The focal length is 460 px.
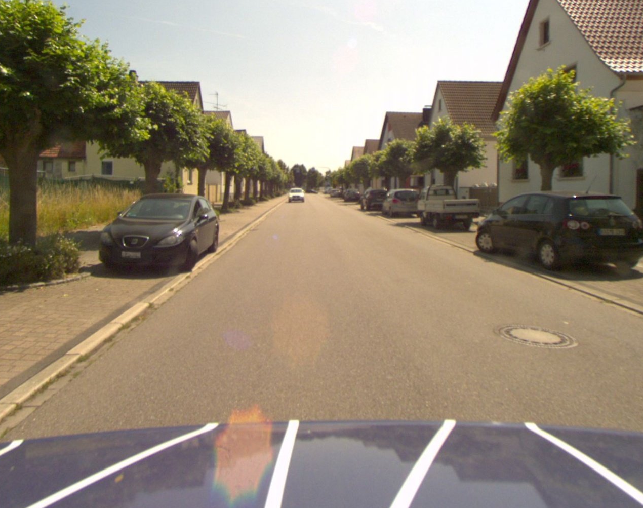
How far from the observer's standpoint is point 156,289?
7.86 m

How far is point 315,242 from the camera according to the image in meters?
14.0

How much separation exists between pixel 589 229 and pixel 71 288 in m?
9.10

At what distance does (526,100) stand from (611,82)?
478 centimetres

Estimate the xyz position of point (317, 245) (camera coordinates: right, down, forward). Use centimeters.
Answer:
(-17, -30, 1331)

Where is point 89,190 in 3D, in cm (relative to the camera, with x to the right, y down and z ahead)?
(-881, -239, 1670)

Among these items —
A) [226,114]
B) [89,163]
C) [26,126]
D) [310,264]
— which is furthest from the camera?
[226,114]

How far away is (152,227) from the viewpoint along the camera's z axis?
349 inches

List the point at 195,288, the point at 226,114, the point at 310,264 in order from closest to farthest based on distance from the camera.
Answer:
the point at 195,288 → the point at 310,264 → the point at 226,114

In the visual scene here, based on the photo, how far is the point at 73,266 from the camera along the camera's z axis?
26.4 ft

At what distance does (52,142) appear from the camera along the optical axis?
759 cm

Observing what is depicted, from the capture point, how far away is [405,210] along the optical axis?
2570 centimetres

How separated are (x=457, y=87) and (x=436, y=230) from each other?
60.9 ft

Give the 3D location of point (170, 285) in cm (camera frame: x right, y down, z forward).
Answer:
(-274, 53, 828)

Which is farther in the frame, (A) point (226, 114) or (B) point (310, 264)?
(A) point (226, 114)

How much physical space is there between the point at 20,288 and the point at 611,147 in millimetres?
13493

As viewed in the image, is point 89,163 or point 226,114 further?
point 226,114

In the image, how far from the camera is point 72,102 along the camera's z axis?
6.58 m

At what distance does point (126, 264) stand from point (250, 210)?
24049mm

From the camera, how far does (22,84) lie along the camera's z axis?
6118 millimetres

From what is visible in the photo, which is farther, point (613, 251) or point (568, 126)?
point (568, 126)

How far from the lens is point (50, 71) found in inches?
257

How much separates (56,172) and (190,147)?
21658mm
